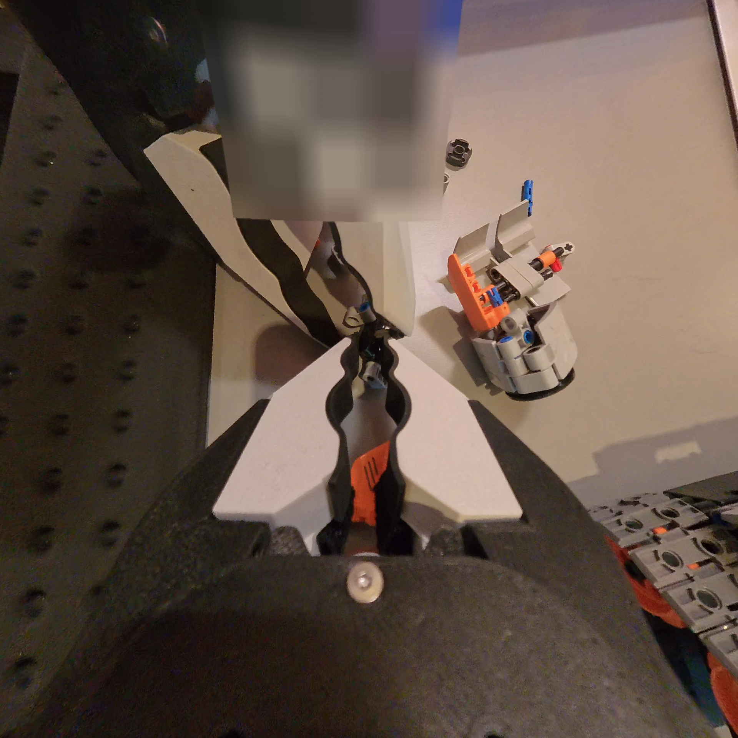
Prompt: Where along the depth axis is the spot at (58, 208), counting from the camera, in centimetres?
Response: 14.7 centimetres

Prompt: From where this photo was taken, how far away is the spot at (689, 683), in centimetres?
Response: 13.4 centimetres

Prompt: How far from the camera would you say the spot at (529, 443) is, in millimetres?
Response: 159 millimetres

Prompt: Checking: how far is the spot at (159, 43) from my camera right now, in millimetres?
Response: 76 millimetres

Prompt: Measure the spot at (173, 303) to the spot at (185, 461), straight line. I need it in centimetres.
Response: 7.3 centimetres

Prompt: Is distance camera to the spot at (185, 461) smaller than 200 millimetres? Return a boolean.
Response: true

